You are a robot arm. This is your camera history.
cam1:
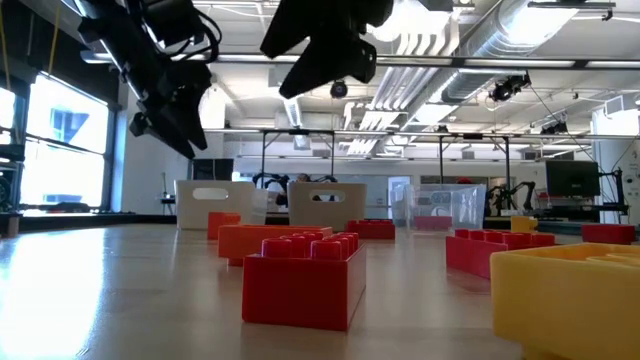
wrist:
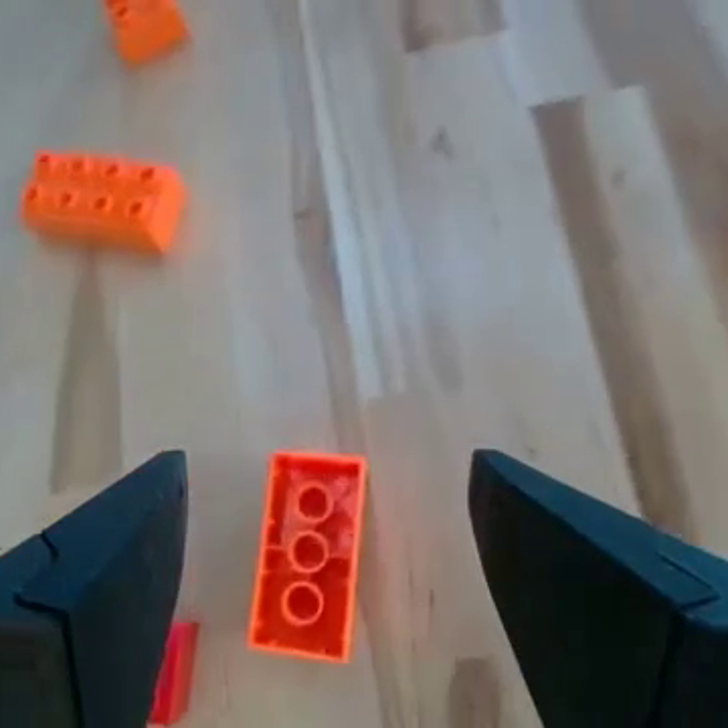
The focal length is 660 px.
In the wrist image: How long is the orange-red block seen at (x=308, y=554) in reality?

6.4 centimetres.

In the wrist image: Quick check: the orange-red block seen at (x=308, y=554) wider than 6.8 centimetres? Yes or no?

No.

